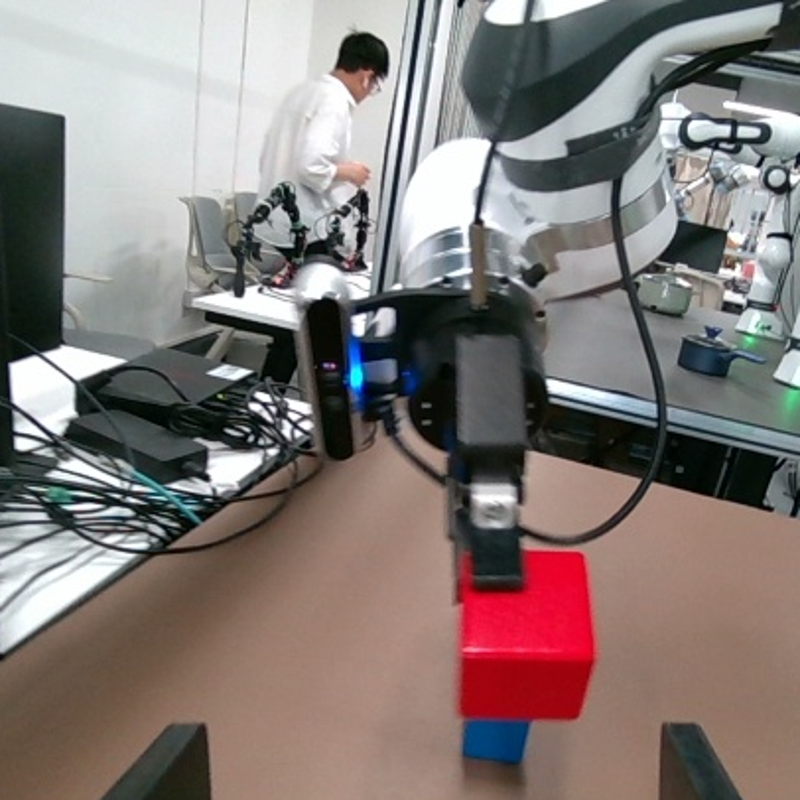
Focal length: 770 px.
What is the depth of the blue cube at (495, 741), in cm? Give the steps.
Actual size ≈ 4.8 cm
Endpoints: (463, 740), (524, 743)
Apparent size = sqrt((524 - 463)^2 + (743 - 740)^2) = 61 px
Distance from the camera = focal length * actual size / apparent size = 770 * 4.8 / 61 = 60.6 cm
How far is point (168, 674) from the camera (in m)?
0.64
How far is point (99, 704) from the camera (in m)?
0.59
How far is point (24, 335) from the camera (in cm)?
105.1
